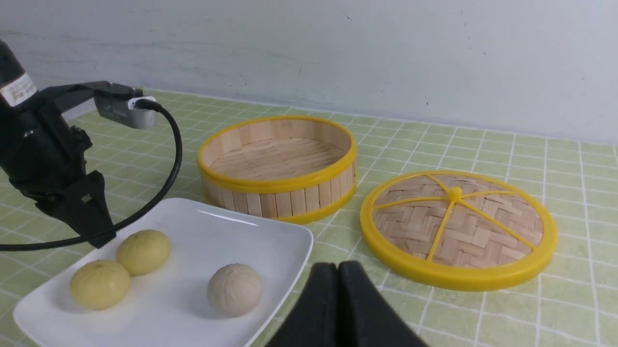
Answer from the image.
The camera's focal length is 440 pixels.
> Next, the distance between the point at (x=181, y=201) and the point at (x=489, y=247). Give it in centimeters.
My estimate is 38.2 cm.
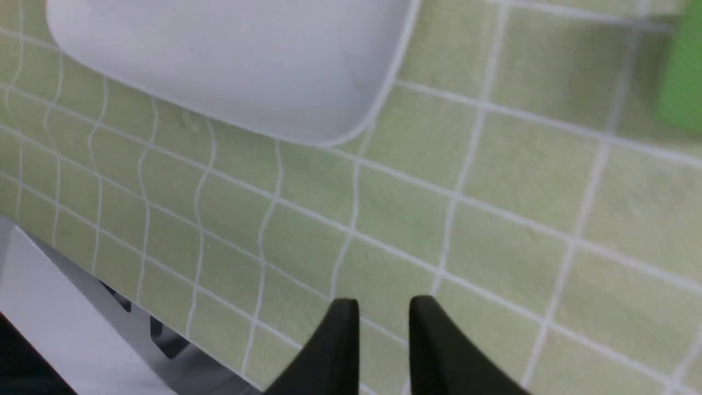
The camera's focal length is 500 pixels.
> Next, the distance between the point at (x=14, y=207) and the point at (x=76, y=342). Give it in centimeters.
My estimate is 12.8 cm.
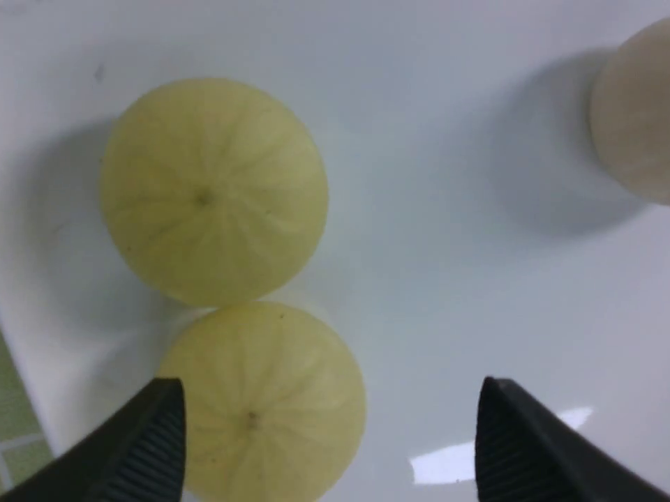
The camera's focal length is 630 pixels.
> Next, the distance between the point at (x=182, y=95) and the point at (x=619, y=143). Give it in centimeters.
My estimate is 12.4 cm.
